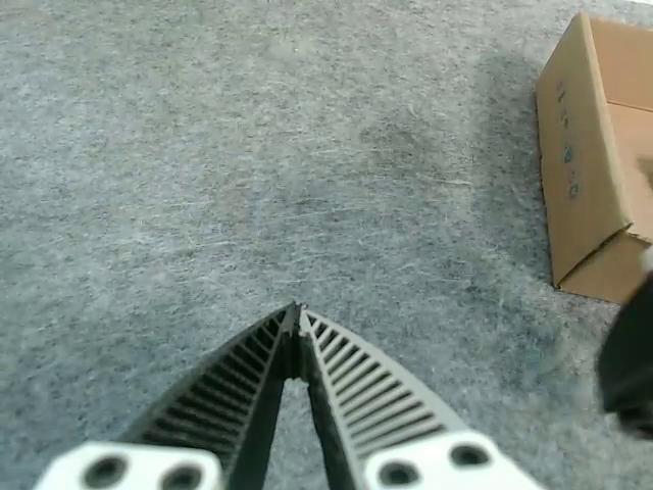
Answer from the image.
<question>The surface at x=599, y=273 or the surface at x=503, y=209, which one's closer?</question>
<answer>the surface at x=599, y=273</answer>
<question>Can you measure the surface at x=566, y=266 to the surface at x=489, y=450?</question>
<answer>roughly 0.156 meters</answer>
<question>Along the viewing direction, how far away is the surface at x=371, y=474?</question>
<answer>roughly 0.073 meters</answer>
